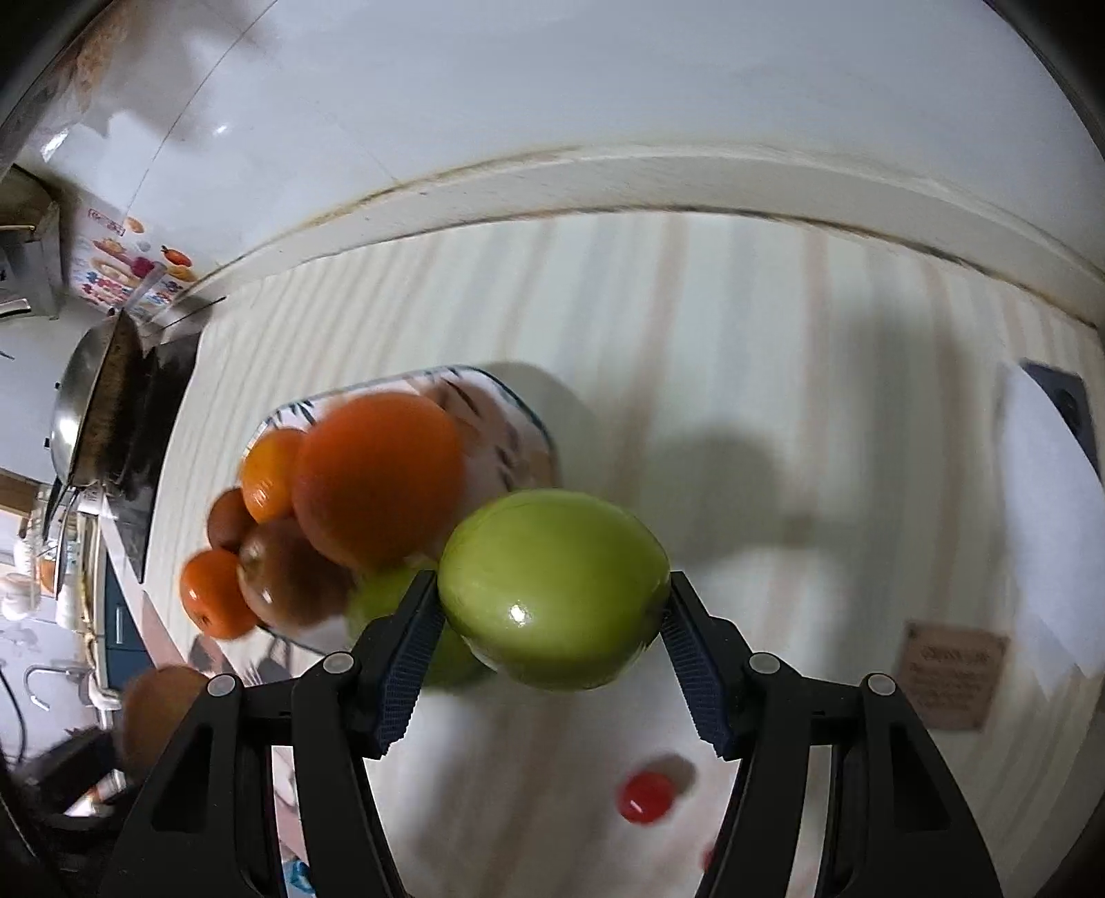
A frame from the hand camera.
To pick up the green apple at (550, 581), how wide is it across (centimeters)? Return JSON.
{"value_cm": 5.5}
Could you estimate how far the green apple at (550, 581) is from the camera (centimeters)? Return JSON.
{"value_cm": 8.8}
